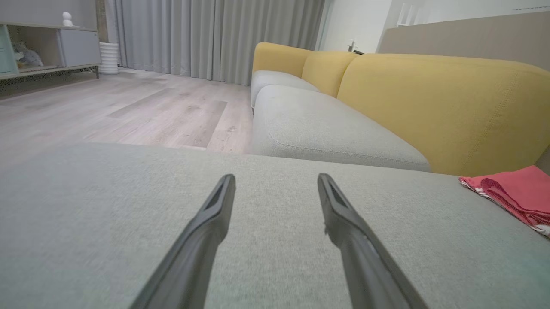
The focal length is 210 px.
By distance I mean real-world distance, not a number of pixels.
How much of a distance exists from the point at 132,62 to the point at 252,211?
3.934 m

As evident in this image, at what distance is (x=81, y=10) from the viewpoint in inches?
86.47

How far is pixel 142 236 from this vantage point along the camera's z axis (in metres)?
0.188

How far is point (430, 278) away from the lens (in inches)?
7.58

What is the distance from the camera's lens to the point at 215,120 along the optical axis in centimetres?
163.6

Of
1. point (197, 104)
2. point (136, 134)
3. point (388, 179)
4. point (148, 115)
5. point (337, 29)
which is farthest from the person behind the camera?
point (337, 29)

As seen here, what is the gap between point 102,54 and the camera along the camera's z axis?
7.702 ft

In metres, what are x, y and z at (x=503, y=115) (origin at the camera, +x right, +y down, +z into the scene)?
(0.641, -0.135, 0.555)

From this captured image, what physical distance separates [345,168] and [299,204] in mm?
179

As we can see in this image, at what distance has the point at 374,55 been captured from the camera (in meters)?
1.261

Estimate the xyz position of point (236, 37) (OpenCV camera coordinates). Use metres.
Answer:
(-0.575, -1.901, 3.133)

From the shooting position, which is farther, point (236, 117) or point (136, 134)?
point (236, 117)

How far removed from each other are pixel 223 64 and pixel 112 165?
343.2 cm

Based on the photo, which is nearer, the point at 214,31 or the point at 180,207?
the point at 180,207

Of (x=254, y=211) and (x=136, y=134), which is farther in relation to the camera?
(x=136, y=134)

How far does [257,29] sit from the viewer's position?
10.191 feet

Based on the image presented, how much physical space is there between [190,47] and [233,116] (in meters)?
2.106

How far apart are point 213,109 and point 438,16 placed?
1.831 m

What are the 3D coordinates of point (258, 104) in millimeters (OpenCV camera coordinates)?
(-90, -330, 1160)

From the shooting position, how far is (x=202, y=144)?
4.011 feet

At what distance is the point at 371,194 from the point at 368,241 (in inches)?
10.61

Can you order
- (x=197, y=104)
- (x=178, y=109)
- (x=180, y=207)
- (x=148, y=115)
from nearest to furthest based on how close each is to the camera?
(x=180, y=207)
(x=148, y=115)
(x=178, y=109)
(x=197, y=104)

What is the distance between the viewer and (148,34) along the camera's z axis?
2984 millimetres
